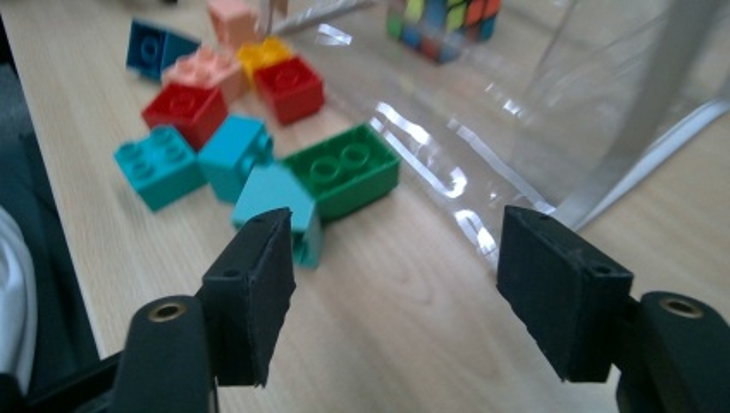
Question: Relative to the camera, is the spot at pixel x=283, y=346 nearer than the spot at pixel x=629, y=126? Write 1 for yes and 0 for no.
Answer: 0

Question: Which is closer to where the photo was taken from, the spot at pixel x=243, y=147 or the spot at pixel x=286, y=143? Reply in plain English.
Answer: The nearer to the camera, of the spot at pixel x=243, y=147 and the spot at pixel x=286, y=143, is the spot at pixel x=243, y=147.

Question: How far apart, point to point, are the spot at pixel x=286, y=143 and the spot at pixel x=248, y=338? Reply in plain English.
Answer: The actual distance between the spot at pixel x=286, y=143 and the spot at pixel x=248, y=338 is close to 0.159 m.

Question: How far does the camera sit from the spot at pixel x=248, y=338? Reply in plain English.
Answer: The spot at pixel x=248, y=338 lies at roughly 0.070 m from the camera.

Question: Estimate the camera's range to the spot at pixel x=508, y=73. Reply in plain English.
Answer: Measured from the camera, the spot at pixel x=508, y=73 is 0.255 m away.

